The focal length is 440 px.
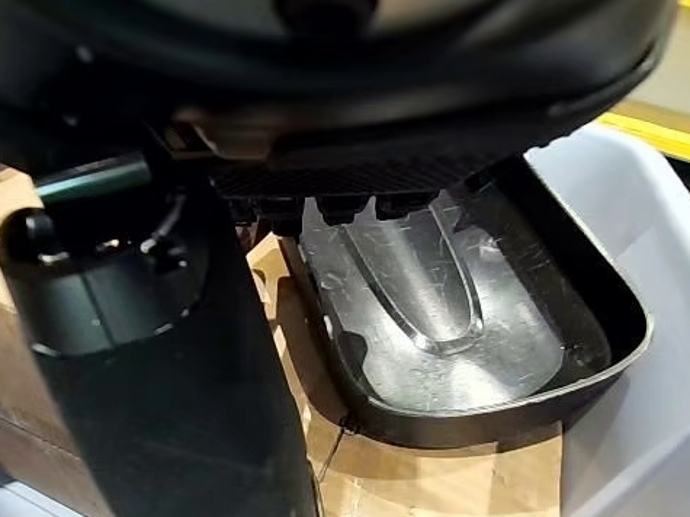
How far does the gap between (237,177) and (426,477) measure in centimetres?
16.4

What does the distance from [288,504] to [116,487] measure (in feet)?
0.099

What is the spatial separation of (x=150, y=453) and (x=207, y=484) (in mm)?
12

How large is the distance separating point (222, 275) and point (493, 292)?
212mm

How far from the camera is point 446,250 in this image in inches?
10.50

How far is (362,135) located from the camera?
56mm

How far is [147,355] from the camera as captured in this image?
58mm

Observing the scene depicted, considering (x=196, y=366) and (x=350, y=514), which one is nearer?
(x=196, y=366)

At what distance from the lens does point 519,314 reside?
0.784ft

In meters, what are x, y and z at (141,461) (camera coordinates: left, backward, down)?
(0.032, -0.064, 0.032)

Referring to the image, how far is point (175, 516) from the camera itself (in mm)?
70

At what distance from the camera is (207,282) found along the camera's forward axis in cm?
6.0

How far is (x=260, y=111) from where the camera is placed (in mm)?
52

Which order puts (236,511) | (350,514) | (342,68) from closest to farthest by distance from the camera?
(342,68) < (236,511) < (350,514)

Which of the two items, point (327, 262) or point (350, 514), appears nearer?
point (350, 514)

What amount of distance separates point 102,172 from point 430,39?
0.041 meters

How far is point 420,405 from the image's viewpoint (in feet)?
0.639

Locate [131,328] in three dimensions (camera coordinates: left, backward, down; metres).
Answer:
(0.028, -0.056, 0.009)

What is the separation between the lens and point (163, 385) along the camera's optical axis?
6.0 cm

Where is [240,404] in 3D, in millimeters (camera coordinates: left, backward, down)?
(17, -67, 23)

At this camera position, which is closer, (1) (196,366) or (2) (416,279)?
(1) (196,366)

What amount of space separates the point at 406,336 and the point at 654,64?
17.2 cm

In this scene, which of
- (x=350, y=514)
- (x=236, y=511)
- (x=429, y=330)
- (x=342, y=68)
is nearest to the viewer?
(x=342, y=68)
